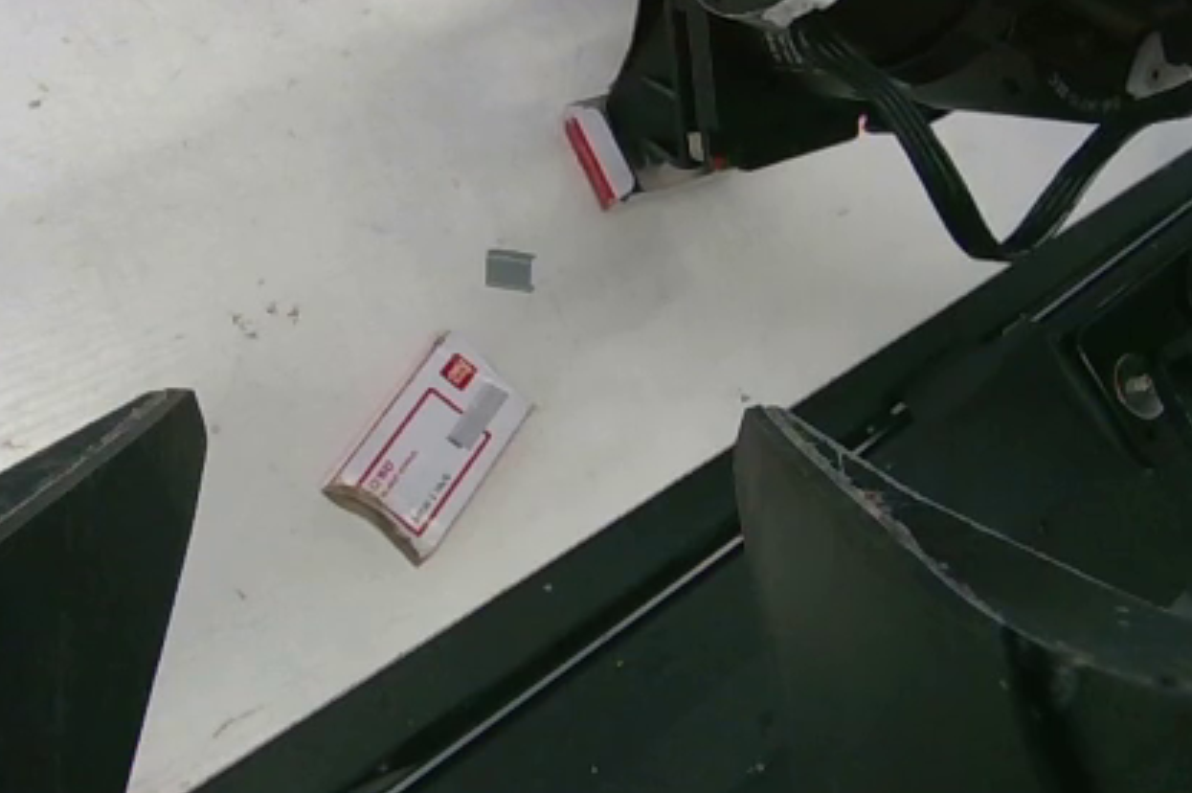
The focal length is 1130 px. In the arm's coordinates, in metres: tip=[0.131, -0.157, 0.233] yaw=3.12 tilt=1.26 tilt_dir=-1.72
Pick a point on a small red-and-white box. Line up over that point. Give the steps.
Small red-and-white box: at (429, 449)
Spot straight below the gripper: (225, 584)
Error right in the image ≈ 0.059 m
Error up in the image ≈ 0.044 m
Image right, in the arm's axes = (cos(yaw), sin(yaw)) = (cos(3.12), sin(3.12)) = (-1.000, 0.022)
Image up, in the arm's axes = (-sin(yaw), cos(yaw)) = (-0.022, -1.000)
Move = error right × image right + error up × image up = 0.059 × (-1.000, 0.022) + 0.044 × (-0.022, -1.000) = (-0.060, -0.043) m
New position = tip + move = (0.131, -0.157) + (-0.060, -0.043) = (0.071, -0.200) m
Distance to move = √((-0.060)² + (-0.043)²) = 0.074 m
Lined up to begin with (within 0.02 m)? 0.074 ≥ 0.02, so no
